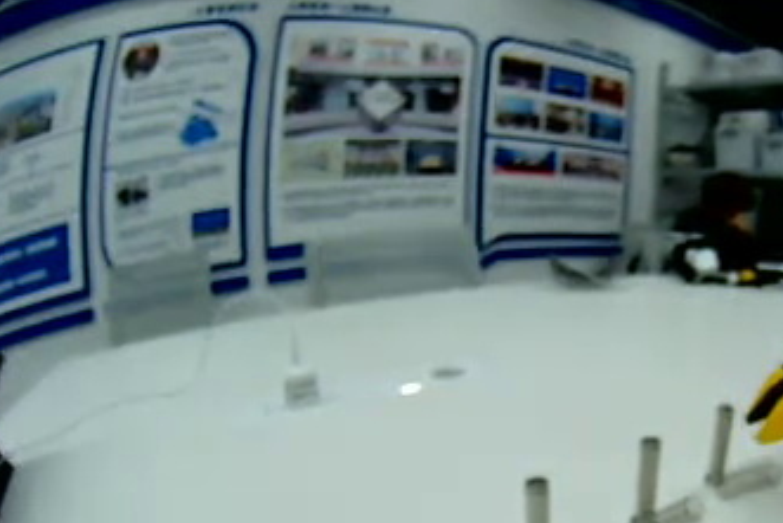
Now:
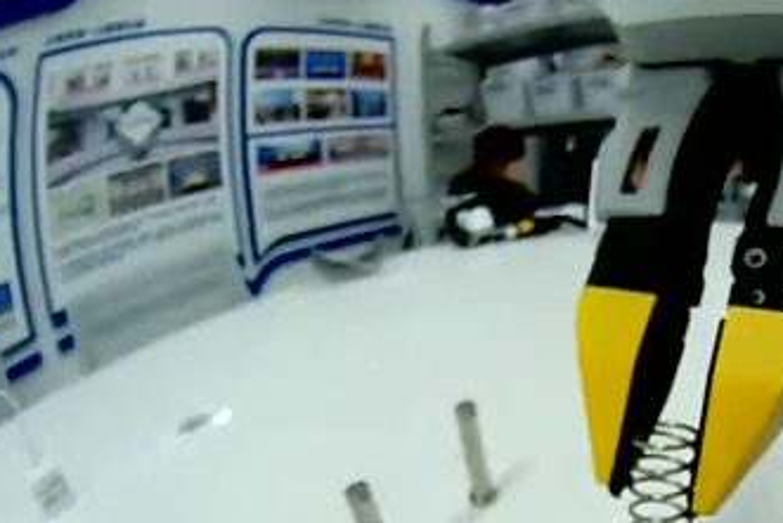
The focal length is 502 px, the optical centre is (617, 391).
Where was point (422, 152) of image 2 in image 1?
[651, 183]
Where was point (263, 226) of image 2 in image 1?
[491, 219]
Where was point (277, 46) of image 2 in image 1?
[522, 57]
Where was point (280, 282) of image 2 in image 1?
[507, 274]
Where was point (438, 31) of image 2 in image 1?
[676, 70]
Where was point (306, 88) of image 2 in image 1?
[547, 101]
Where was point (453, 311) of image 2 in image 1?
[685, 338]
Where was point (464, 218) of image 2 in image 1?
[693, 256]
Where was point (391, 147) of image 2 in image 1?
[623, 173]
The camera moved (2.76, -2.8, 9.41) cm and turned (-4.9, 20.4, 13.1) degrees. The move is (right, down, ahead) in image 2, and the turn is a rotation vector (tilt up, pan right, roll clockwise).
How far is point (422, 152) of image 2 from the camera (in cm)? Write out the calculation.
Same point in image 1: (651, 183)
Lens distortion: too large to triangulate
Depth by eye ≈ 243.4 cm
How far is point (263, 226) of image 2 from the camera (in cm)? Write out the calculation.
Same point in image 1: (491, 219)
Lens distortion: too large to triangulate
Depth by eye ≈ 169.9 cm
